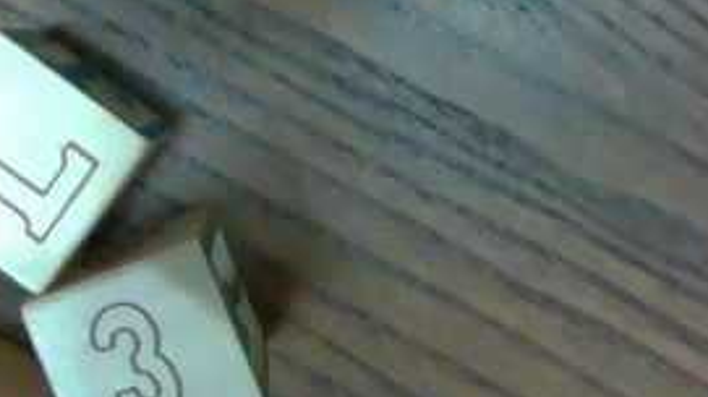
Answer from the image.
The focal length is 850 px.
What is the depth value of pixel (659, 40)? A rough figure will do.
16cm.
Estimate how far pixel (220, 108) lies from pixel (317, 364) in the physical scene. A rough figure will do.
5cm.
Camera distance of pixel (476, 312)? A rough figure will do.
16cm.
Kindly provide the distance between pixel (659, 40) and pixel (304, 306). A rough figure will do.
8cm.
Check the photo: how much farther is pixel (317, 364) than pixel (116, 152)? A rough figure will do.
4cm.
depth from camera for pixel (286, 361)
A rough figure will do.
16cm.
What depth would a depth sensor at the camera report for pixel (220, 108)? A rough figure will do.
15cm.
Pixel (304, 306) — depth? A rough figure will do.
16cm.
